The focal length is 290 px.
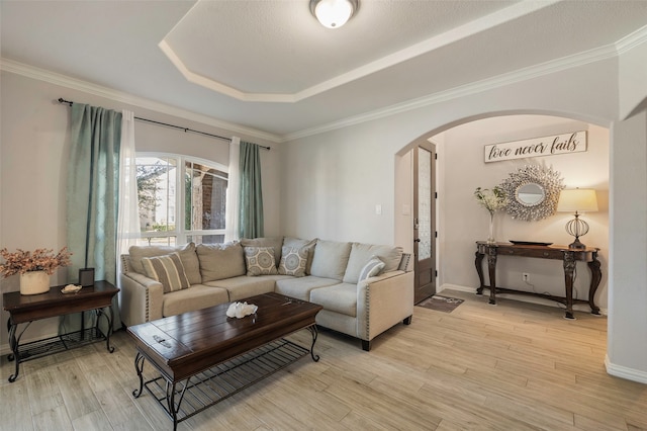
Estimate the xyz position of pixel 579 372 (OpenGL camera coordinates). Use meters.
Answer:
(2.07, -1.27, -2.32)

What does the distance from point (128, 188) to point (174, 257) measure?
0.90 meters

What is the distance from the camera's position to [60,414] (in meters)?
1.82

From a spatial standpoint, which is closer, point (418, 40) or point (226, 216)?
point (418, 40)

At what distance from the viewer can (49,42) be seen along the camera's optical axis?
2.26 meters

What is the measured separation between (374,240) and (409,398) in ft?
6.34

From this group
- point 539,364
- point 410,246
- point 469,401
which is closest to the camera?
point 469,401

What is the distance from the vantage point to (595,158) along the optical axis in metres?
3.78

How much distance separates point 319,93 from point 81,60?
2156 millimetres

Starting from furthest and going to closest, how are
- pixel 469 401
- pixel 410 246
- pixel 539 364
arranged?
pixel 410 246 → pixel 539 364 → pixel 469 401

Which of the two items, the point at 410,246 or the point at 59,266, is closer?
the point at 59,266

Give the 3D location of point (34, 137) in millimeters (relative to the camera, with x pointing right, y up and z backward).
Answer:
(-2688, 730, -2682)

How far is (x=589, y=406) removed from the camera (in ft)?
6.30

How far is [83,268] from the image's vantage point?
2.86 m

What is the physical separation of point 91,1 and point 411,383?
3.40 meters

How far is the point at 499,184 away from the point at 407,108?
219 centimetres

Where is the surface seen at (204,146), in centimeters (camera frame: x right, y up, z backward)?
(-165, 96, -399)

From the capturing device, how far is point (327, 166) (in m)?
4.25

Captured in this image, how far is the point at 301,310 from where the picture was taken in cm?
246

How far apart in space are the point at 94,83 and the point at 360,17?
274 centimetres

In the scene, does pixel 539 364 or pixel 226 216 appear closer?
pixel 539 364

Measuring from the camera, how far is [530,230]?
4.22m

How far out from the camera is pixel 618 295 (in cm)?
227
